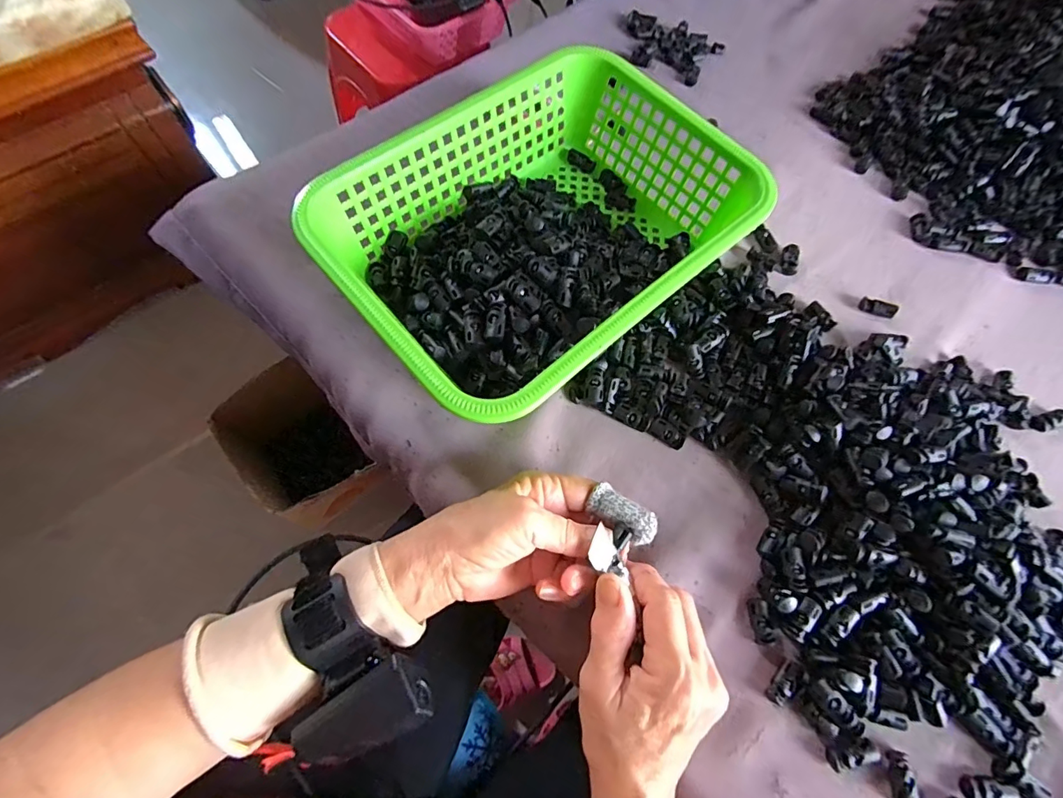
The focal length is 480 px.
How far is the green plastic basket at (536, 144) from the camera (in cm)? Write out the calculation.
Edge pixels: (383, 343), (680, 100)
Real size ≈ 29.4 cm
Size in pixels = √((680 − 383)² + (343 − 100)²) = 384 px
Distance = focal length × real size / size in pixels = 480 × 29.4 / 384 = 36.8 cm
